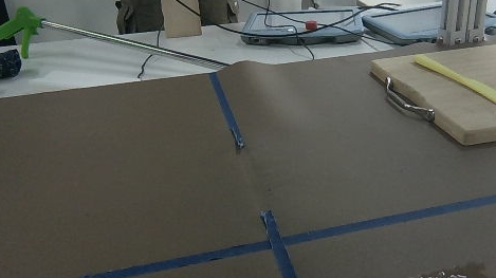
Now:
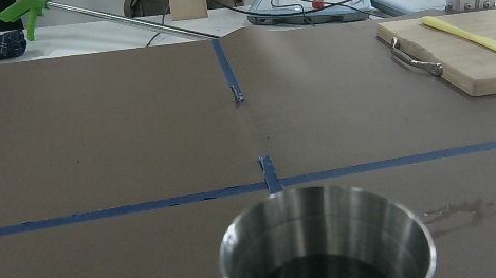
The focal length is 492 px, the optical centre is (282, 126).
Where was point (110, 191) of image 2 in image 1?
[120, 250]
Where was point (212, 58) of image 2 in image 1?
[211, 96]
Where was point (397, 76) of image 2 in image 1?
[391, 120]
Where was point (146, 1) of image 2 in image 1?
[139, 15]
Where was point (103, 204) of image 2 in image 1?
[114, 264]
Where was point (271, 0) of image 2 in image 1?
[264, 19]
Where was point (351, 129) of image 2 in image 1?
[349, 181]
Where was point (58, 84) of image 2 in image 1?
[61, 122]
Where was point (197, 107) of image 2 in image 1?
[199, 153]
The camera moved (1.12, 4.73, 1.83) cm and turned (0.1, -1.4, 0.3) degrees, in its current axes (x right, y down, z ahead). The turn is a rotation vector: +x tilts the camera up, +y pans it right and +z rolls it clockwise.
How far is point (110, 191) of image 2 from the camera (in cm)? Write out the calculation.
Match in image 1: (120, 250)
Lens distortion: small
With the camera's turn undone = (120, 250) rotated by (-0.1, 1.4, -0.3) degrees = (134, 251)
Disparity in y = 251 - 191 = 60 px
Pixels from centre = 251 - 126 = 125 px
Depth = (focal length × move down - pixels from centre × move ahead) / disparity = (492 × 4.73 - 125 × 1.83) / 60 = (2327.16 - 228.75) / 60 = 2098.41 / 60 = 35.0 cm
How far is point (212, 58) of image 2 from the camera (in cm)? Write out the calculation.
Match in image 1: (211, 96)
Lens distortion: small
With the camera's turn undone = (211, 96) rotated by (-0.1, 1.4, -0.3) degrees = (223, 97)
Disparity in y = 97 - 58 = 39 px
Pixels from centre = 97 - 126 = -29 px
Depth = (focal length × move down - pixels from centre × move ahead) / disparity = (492 × 4.73 - (-29) × 1.83) / 39 = (2327.16 - (-53.07)) / 39 = 2380.23 / 39 = 61.0 cm
